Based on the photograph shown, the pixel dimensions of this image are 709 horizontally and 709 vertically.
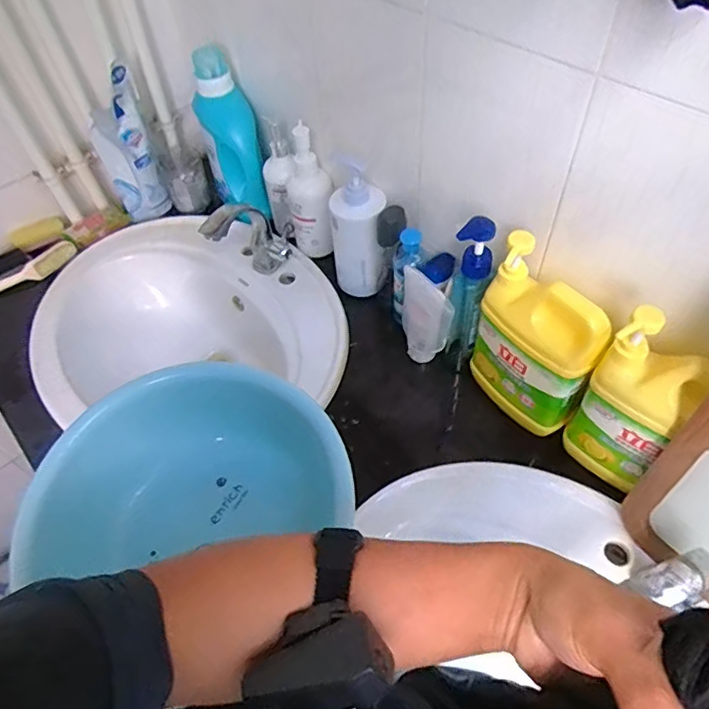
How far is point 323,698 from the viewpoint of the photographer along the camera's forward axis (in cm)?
24.6

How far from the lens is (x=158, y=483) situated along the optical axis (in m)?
0.660

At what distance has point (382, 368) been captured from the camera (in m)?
0.801

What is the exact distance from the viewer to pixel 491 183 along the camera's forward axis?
63.3 centimetres

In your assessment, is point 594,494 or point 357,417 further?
point 357,417

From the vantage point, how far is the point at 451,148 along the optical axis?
0.647 metres

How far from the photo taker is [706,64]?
1.303 feet

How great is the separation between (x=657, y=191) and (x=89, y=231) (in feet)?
2.974

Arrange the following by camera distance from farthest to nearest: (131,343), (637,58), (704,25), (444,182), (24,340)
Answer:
(131,343)
(24,340)
(444,182)
(637,58)
(704,25)

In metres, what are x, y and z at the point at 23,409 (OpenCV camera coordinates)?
(-0.484, 0.080, 0.791)

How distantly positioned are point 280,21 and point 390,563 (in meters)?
0.981

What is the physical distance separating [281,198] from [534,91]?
481 millimetres

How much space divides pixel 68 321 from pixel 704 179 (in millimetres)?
885

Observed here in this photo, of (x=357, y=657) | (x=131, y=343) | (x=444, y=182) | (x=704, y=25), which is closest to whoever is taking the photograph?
(x=357, y=657)

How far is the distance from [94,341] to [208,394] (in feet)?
1.199

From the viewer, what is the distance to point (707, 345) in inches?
20.91

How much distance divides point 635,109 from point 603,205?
9.7 cm

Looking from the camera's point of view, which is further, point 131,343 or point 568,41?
point 131,343

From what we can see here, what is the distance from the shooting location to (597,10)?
0.434 metres

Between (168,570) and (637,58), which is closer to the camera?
(168,570)

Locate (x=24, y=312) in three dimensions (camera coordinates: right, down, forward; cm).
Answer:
(-52.4, -6.7, 86.0)

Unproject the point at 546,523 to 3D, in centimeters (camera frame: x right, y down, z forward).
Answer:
(21.7, 19.1, 61.2)

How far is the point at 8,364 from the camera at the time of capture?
0.823m
